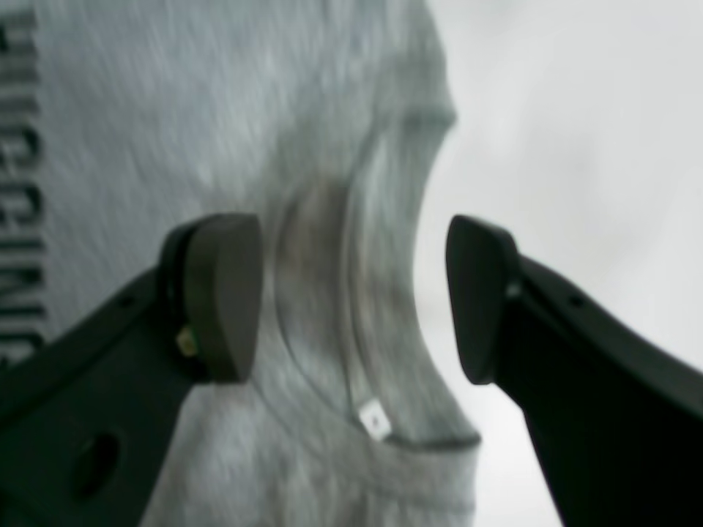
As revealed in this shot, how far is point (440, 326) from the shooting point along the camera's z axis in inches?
6.73

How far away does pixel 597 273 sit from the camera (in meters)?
0.18

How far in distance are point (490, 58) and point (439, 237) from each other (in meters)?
0.09

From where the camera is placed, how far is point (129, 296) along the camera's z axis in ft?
0.27

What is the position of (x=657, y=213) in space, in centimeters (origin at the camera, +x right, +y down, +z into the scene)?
(13.7, -2.2, 17.9)

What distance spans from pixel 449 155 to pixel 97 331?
15.6cm

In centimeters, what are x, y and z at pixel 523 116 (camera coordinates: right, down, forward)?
(7.9, -6.7, 18.2)

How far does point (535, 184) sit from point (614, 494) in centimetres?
14.6

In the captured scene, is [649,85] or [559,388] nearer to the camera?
[559,388]

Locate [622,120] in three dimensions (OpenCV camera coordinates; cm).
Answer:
(12.3, -6.5, 18.2)

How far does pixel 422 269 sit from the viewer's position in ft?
0.58

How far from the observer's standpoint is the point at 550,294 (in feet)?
0.25

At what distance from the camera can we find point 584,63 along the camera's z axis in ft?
0.60

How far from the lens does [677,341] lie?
17.6cm

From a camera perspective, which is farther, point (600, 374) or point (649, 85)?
point (649, 85)

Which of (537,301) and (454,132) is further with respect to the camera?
(454,132)

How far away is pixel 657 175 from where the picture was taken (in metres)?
0.18

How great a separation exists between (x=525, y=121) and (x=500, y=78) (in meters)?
0.02

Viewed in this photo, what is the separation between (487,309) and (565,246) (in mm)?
113

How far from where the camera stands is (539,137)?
0.18 meters

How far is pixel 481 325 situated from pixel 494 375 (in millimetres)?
12
